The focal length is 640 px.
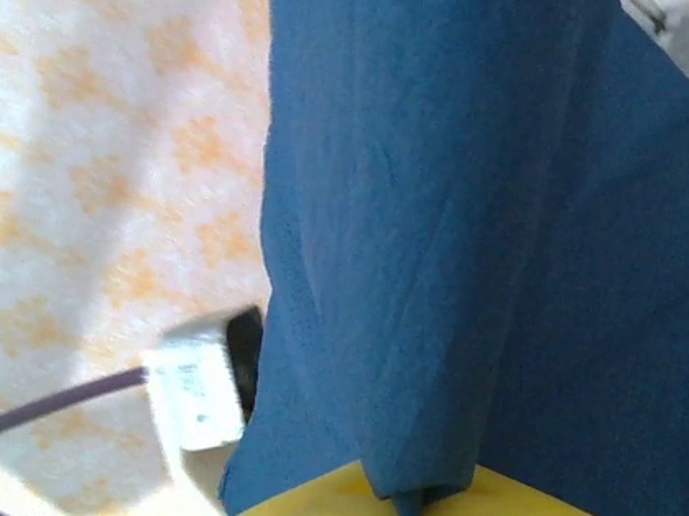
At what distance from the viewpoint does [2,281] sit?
59.1 centimetres

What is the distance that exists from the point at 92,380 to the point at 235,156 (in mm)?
248

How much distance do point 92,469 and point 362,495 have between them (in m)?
0.624

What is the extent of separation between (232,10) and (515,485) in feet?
2.030

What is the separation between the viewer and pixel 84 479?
0.629 meters

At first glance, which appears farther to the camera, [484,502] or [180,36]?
[180,36]

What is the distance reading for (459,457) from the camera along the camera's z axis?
77 mm

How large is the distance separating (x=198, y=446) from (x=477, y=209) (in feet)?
0.597

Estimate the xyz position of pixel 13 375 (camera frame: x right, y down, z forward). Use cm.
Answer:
(-29.0, 10.4, 60.4)

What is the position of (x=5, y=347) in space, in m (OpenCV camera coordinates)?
(-0.294, 0.078, 0.599)

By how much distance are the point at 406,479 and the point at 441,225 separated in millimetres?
30

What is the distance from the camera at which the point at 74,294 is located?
2.009 ft

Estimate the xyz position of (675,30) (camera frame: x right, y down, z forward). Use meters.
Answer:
(0.388, -0.269, 0.709)

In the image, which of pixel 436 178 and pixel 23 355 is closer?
pixel 436 178

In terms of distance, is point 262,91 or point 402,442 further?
point 262,91

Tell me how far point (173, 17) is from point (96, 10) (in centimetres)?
6.4

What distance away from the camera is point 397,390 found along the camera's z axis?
0.254 feet

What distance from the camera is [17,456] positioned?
0.608m

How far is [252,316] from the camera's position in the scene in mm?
248

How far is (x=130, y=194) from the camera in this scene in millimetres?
617

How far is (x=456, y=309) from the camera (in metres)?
0.076
